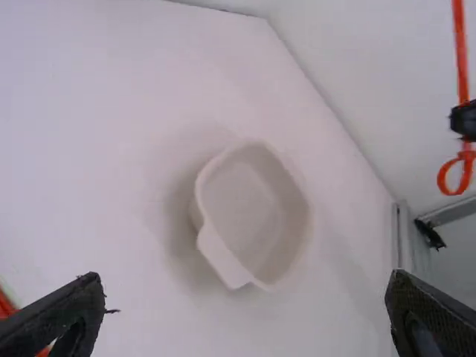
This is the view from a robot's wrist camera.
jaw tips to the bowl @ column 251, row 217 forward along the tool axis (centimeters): 23.4
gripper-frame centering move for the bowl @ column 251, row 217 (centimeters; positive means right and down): (0.9, 12.7)
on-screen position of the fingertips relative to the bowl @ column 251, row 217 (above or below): below
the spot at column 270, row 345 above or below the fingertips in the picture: below
